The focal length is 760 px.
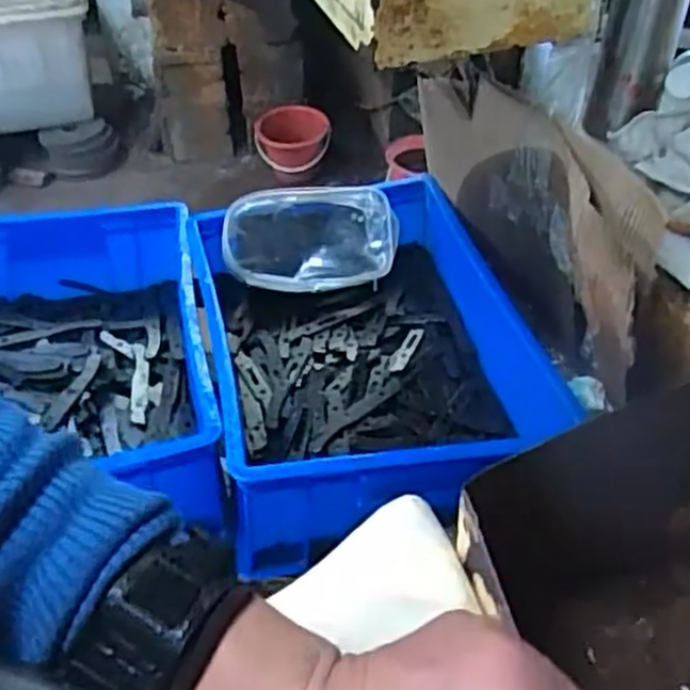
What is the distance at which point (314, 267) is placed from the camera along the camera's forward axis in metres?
0.86

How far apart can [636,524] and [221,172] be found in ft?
6.62

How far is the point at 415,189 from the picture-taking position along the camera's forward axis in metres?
0.91

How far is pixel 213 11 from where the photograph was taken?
2.02 meters

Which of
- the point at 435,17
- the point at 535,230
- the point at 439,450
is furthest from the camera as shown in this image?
the point at 535,230

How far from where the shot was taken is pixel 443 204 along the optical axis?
859 mm

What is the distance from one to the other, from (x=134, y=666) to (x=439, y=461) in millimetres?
356

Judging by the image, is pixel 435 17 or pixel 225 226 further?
pixel 225 226

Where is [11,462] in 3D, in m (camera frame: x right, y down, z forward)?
(-0.133, 0.045, 0.317)

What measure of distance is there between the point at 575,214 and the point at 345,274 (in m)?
0.33

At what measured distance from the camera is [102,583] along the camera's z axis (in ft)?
0.97

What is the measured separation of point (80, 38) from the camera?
219.3 centimetres

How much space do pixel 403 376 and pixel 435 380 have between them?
0.04m

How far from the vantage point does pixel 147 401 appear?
2.634ft

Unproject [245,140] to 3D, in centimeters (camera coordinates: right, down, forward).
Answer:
(-30.4, -63.3, 226.5)

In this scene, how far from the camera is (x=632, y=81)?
0.67 metres

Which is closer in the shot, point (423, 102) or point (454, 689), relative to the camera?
point (454, 689)

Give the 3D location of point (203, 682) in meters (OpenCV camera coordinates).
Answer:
(-0.049, 0.117, 0.289)

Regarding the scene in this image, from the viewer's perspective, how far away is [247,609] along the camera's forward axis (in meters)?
0.31

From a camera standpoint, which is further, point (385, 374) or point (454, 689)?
point (385, 374)

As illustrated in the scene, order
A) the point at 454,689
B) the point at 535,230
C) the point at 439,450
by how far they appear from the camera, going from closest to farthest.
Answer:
the point at 454,689 → the point at 439,450 → the point at 535,230

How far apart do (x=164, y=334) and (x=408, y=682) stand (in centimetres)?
64.2

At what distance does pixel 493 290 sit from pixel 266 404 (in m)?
0.27
